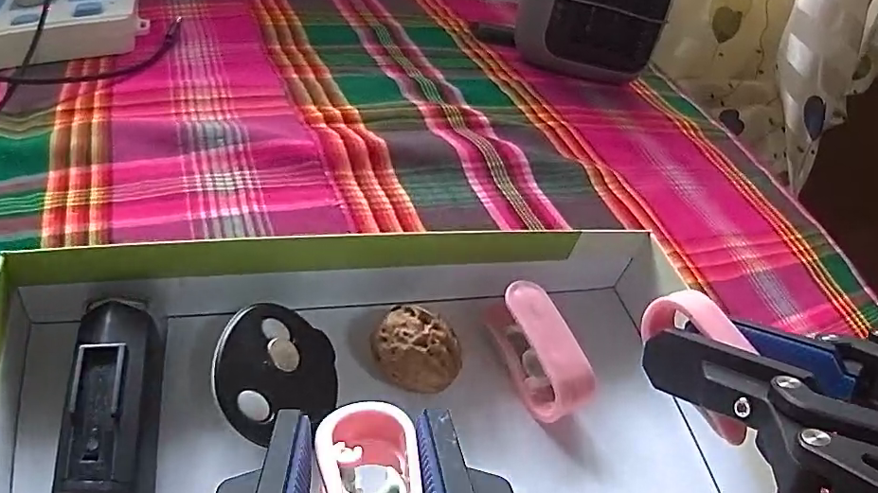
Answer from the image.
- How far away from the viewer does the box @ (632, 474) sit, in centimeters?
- 18.0 centimeters
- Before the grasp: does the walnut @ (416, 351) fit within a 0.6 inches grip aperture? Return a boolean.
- False
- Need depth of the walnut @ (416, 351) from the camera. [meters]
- 0.174 meters
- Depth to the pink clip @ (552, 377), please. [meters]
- 0.176 meters
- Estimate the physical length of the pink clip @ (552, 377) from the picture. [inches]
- 1.8 inches
